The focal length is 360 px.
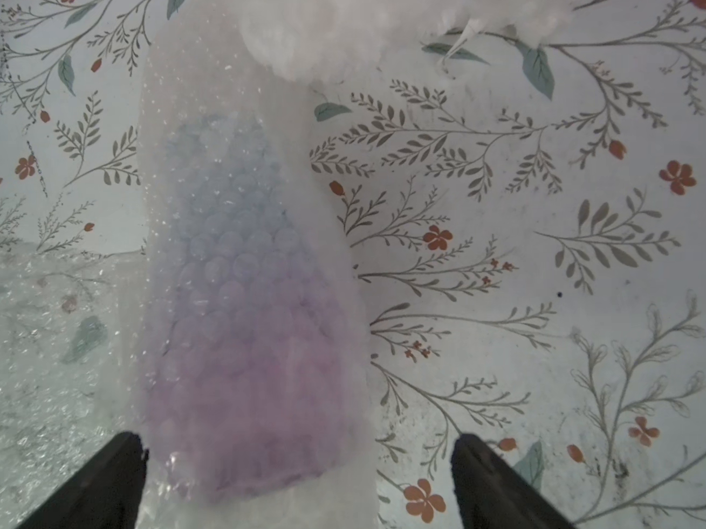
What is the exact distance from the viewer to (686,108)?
0.751ft

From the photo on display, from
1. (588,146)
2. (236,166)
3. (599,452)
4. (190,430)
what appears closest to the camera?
(190,430)

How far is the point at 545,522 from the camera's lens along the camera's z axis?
0.241 ft

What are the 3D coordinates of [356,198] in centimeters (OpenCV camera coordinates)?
(0.1, -3.7, 21.9)

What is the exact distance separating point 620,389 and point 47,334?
1.064 feet

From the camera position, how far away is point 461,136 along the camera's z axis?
226 mm

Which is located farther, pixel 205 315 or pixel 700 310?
pixel 700 310

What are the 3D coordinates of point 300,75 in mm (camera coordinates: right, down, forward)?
(-21, -69, 136)

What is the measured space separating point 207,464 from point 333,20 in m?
0.138

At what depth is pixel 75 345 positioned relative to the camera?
202 millimetres

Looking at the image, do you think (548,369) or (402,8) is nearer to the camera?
(402,8)

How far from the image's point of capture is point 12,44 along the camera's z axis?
236mm

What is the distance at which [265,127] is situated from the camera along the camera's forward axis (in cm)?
15.1

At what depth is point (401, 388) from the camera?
203mm

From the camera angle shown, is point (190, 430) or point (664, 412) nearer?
point (190, 430)

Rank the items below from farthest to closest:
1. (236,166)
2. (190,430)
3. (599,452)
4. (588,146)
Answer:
(588,146) → (599,452) → (236,166) → (190,430)

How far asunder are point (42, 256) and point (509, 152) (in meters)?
0.299

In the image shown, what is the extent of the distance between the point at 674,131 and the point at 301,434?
0.251 metres

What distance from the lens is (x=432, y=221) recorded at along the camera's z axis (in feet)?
0.713

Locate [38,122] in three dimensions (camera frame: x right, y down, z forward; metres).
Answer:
(-0.227, -0.096, 0.226)

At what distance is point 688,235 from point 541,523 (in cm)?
20.9

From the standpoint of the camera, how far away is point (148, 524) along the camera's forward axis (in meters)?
0.188

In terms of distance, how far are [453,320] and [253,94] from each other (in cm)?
15.0
